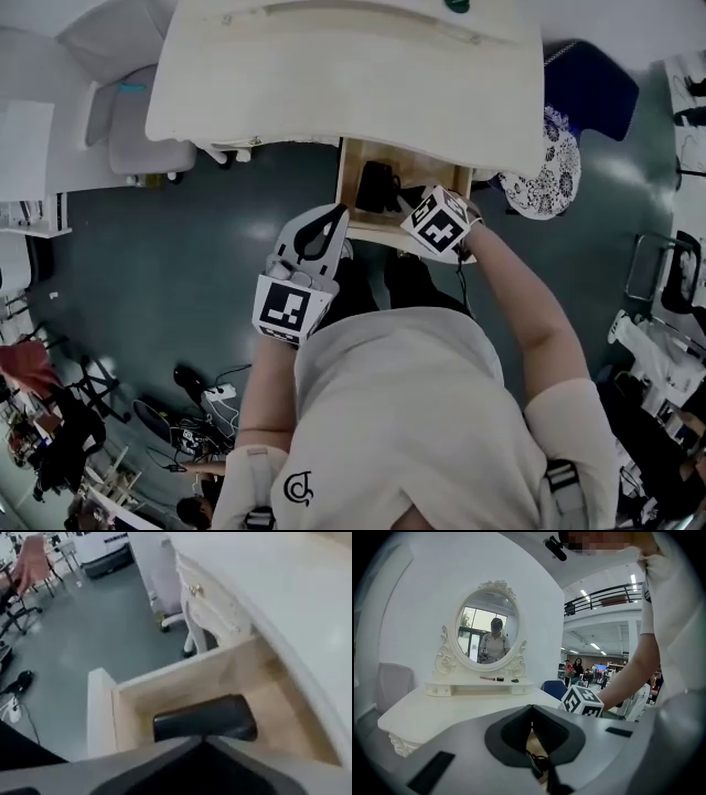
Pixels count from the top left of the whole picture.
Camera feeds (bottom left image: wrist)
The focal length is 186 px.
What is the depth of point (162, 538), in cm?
101.0
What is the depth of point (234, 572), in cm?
31.6
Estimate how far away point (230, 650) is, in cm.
26.7
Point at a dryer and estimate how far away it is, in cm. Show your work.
Pixel: (201, 717)
Edges: (153, 717), (253, 717)
Apparent size = 253 - 153 = 100 px
True size ~ 12.7 cm
Depth = focal length * true size / apparent size = 186 * 12.7 / 100 = 23.6 cm
